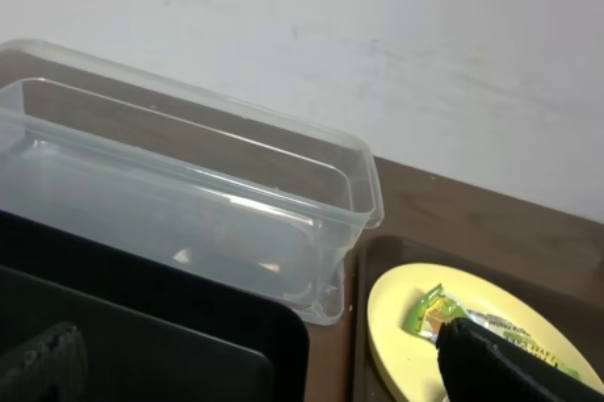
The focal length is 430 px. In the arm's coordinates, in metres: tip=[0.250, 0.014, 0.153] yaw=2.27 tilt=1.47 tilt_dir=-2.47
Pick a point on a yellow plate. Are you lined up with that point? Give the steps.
Yellow plate: at (403, 351)
Going straight down, the gripper lands: below the image
Error right in the image ~ 0.156 m
Error up in the image ~ 0.143 m
Image right, in the arm's axes = (cos(yaw), sin(yaw)) = (cos(2.27), sin(2.27)) = (-0.644, 0.765)
Image up, in the arm's axes = (-sin(yaw), cos(yaw)) = (-0.765, -0.644)
Move = error right * image right + error up * image up = 0.156 * (-0.644, 0.765) + 0.143 * (-0.765, -0.644) = (-0.210, 0.027) m
Goal = tip + move = (0.250, 0.014) + (-0.210, 0.027) = (0.040, 0.041) m
Distance to move = sqrt((-0.210)**2 + 0.027**2) = 0.212 m
Lined up (within 0.02 m)? 0.212 >= 0.02, so no
